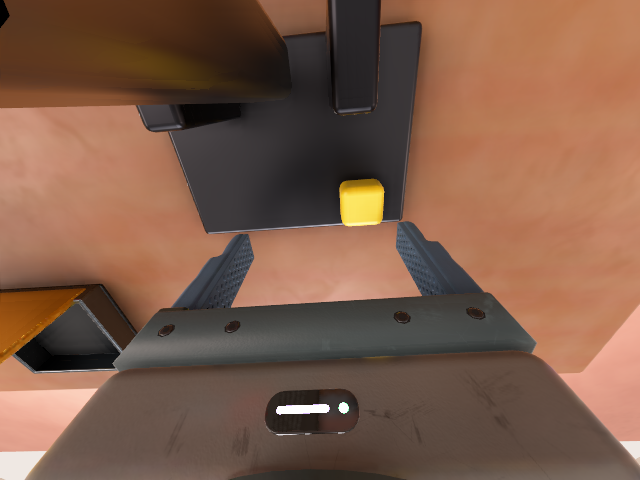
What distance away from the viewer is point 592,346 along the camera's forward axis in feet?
0.93

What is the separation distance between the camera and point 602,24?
0.14 metres

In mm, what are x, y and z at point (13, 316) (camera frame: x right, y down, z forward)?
(-267, 67, 205)

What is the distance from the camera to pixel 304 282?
0.24 m

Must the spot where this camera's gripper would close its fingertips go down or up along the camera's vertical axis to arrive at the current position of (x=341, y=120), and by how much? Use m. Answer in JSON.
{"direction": "up", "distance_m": 0.076}

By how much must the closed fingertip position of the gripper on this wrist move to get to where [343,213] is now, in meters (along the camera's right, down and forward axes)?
(0.014, -0.018, -0.008)

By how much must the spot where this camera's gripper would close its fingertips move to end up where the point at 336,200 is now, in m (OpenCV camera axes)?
(0.010, -0.030, 0.011)

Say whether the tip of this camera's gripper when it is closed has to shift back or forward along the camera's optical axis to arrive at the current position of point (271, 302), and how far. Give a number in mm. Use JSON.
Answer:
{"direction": "forward", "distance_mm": 90}

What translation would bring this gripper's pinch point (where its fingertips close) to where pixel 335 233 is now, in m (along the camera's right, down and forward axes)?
(0.012, -0.006, 0.046)

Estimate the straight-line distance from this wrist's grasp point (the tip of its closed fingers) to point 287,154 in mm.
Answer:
63

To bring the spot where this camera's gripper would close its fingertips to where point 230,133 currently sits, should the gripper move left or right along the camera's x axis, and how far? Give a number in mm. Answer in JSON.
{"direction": "left", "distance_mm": 60}

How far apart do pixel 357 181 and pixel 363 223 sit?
2.8cm

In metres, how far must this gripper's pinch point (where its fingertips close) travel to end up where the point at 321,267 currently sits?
0.07

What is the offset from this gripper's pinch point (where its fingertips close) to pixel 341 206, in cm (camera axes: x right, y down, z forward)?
(1.2, -2.3, -0.8)

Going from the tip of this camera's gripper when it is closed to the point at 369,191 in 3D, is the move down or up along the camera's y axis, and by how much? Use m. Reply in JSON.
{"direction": "up", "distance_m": 0.031}

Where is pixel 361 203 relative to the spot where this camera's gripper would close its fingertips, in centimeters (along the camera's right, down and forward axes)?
(2.5, -2.4, -1.4)

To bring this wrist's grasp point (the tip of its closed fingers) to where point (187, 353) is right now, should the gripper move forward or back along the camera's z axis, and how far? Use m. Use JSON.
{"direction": "back", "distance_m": 0.100}

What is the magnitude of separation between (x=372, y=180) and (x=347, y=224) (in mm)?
33

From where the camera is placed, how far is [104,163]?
0.594ft

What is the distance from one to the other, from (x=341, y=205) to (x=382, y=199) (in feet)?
0.09
